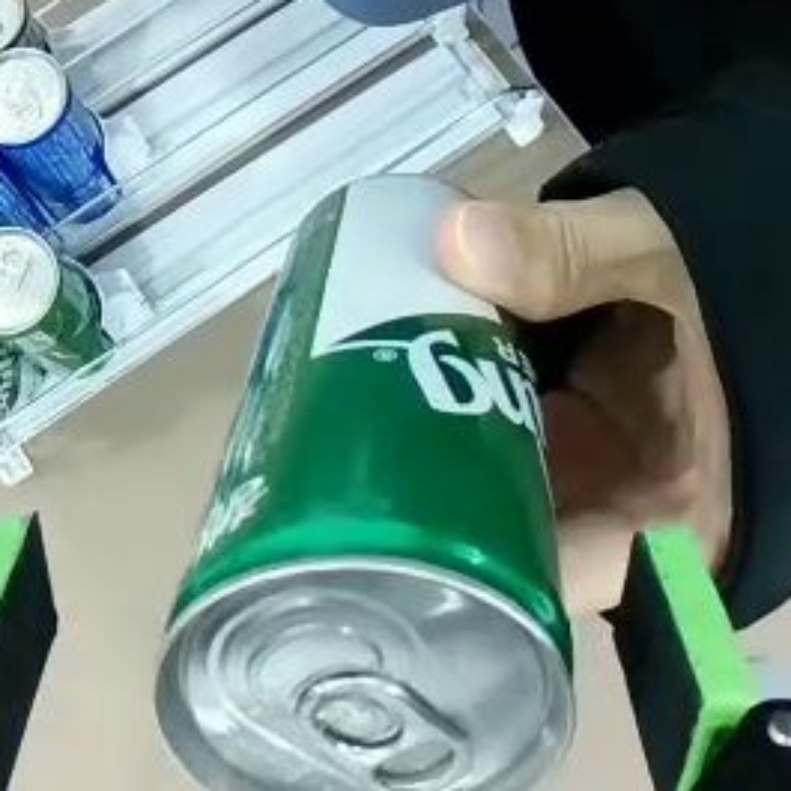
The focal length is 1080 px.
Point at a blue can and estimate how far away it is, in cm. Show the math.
Position in the image: (25, 102)
Edge pixels: (6, 167), (83, 106)
Apparent size = √((83 − 6)² + (167 − 106)²) = 98 px
True size ≈ 5.0 cm
Depth = focal length × true size ÷ apparent size = 1080 × 5.0 ÷ 98 = 55.1 cm
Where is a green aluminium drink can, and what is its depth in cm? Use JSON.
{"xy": [368, 637], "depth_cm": 14.0}
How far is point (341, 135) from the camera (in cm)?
63.8
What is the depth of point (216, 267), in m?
0.620
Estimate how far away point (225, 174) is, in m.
0.637
